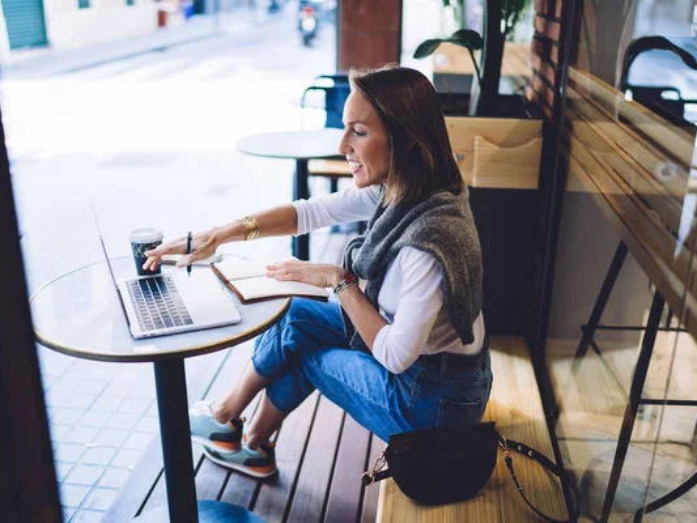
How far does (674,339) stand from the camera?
126 centimetres

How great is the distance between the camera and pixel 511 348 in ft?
8.98

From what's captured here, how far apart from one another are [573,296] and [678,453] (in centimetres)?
107

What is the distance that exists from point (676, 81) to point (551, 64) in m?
1.49

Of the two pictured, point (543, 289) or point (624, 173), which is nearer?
point (624, 173)

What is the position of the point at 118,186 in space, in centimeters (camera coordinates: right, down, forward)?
(-188, -61, 578)

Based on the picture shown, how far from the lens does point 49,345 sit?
152 cm

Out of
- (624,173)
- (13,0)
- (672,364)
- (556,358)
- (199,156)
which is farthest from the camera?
(13,0)

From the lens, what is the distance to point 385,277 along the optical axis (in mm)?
1749

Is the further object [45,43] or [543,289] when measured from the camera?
[45,43]

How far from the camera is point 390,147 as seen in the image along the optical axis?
172cm

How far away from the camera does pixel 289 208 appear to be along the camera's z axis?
218cm

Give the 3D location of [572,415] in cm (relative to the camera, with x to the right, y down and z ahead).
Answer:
(68, 46, 212)

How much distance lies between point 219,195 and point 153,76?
6.71m

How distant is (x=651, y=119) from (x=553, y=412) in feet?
3.89

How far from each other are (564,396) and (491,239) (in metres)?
0.78

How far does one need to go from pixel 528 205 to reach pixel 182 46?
14.5 metres

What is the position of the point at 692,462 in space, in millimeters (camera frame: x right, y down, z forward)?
(577, 337, 1174)

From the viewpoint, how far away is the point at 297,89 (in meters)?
10.3

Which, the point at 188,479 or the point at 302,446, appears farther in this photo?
the point at 302,446

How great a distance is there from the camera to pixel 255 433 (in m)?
2.24

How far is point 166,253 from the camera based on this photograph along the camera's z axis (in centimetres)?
185

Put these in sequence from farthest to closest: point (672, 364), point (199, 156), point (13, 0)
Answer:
point (13, 0) → point (199, 156) → point (672, 364)
